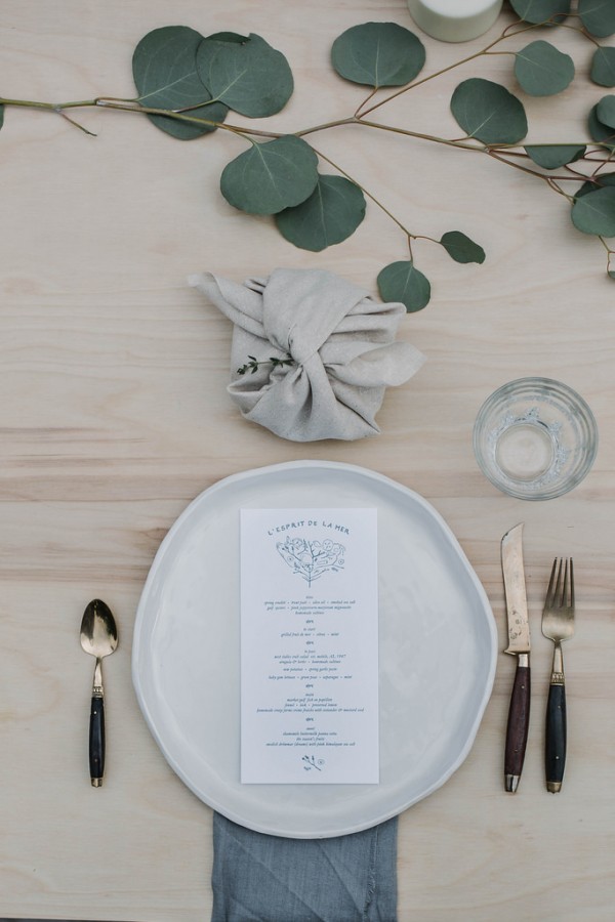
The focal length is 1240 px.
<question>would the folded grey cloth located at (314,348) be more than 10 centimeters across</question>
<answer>yep</answer>
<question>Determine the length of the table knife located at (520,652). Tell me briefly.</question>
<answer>It's 19.5 centimeters long.</answer>
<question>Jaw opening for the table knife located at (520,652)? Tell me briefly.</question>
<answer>My estimate is 1.7 centimeters.</answer>
